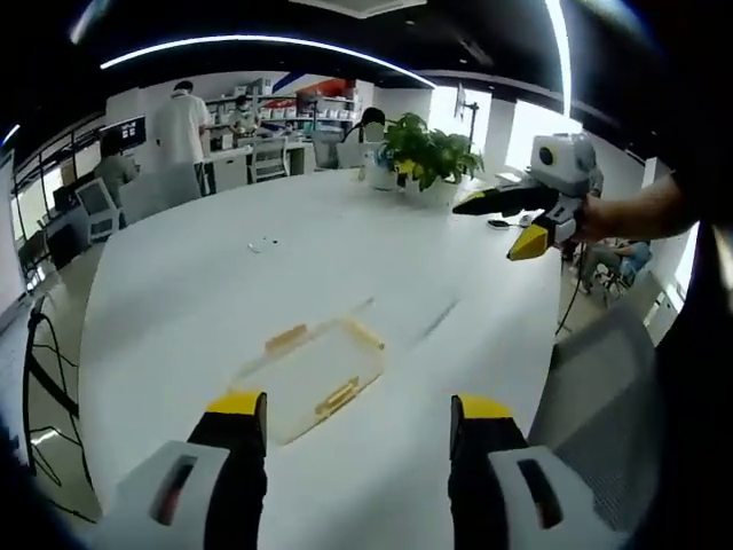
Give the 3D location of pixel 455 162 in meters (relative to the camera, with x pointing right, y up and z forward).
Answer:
(0.311, 0.409, 0.696)

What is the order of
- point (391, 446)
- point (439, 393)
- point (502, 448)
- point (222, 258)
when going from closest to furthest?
point (502, 448) < point (391, 446) < point (439, 393) < point (222, 258)

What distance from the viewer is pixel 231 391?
0.782 ft

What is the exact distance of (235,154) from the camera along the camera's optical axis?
7.701 ft

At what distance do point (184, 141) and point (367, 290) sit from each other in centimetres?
234.8

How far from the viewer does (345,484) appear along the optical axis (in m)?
0.17

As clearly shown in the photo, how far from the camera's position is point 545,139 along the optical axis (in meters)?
0.18

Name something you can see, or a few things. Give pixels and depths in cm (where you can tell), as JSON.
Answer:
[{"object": "white bench", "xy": [206, 287], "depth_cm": 38.2}, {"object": "clear plastic food container", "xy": [307, 374]}]

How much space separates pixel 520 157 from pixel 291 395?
621.4 cm

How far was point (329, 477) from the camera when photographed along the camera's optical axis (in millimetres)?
179

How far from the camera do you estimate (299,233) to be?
573mm

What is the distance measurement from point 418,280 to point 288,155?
3.35 m

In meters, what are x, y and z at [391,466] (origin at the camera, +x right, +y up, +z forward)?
(0.029, -0.183, 0.192)

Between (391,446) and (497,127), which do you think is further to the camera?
(497,127)

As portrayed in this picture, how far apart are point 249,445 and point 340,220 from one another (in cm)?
63.4

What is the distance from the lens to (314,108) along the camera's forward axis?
3.60m

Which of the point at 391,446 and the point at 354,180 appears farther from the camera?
the point at 354,180

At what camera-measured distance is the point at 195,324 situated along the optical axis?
310 mm
